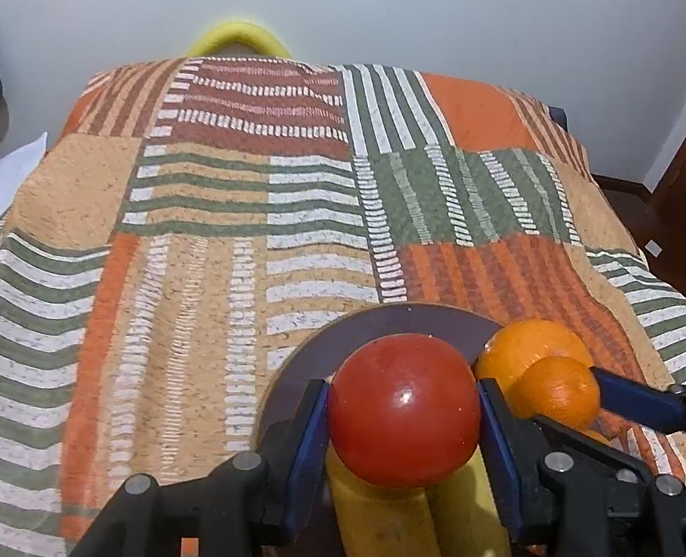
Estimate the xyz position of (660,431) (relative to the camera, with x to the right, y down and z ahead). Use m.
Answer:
(0.131, 0.065, 0.110)

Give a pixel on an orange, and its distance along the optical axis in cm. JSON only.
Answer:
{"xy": [521, 344], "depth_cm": 16.8}

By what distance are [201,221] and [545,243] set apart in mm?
278

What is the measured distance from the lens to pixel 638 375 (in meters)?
0.210

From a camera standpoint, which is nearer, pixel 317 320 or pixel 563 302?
pixel 317 320

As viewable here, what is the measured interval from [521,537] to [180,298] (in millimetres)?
222

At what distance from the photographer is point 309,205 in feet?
0.964

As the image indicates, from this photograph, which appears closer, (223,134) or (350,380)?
(350,380)

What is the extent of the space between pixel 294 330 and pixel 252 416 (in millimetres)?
59

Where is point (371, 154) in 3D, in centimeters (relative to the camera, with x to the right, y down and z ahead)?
(2.5, -12.1, 35.7)

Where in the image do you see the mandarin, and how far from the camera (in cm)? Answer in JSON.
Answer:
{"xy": [560, 395], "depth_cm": 12.6}

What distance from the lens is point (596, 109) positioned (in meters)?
1.259

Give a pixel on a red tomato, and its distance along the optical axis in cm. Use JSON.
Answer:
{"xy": [404, 420], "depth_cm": 9.0}

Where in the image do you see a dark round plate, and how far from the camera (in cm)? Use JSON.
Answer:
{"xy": [336, 339], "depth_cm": 19.5}

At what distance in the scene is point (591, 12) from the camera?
3.005 feet

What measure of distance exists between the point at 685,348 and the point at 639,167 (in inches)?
76.54

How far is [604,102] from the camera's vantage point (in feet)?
4.051

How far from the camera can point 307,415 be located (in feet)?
0.314

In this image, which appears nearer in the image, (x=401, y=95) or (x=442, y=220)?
(x=442, y=220)

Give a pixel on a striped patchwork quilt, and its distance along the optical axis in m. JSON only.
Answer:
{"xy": [217, 238], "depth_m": 0.264}

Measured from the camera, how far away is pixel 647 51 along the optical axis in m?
1.013

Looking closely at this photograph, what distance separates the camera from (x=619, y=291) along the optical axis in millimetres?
273
